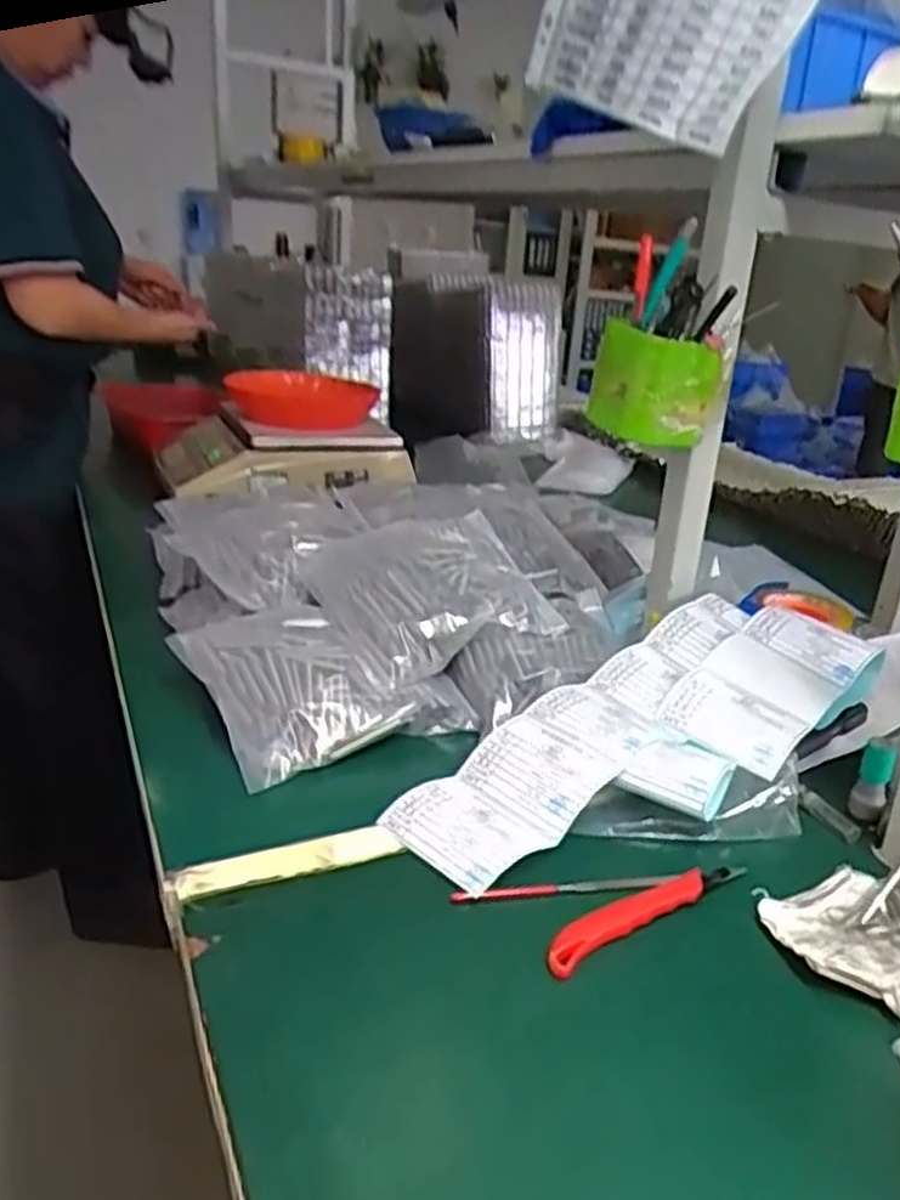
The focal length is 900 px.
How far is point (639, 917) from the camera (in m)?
0.537
